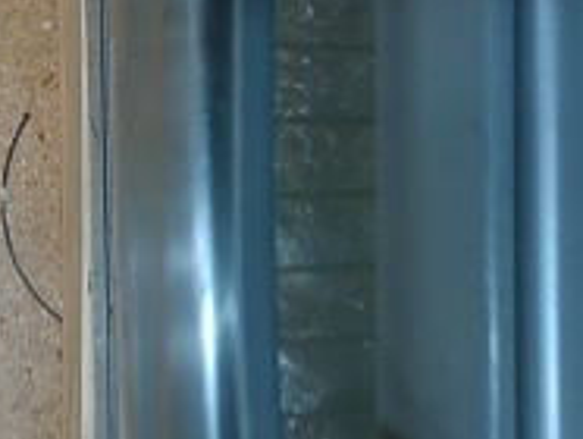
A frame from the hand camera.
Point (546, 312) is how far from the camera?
13.1 centimeters
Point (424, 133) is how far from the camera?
13.9 centimeters
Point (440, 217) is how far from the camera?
13.8 centimeters
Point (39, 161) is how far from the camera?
34.6 centimeters
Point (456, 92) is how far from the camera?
13.5 centimeters
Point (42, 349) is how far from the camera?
35.0 centimeters
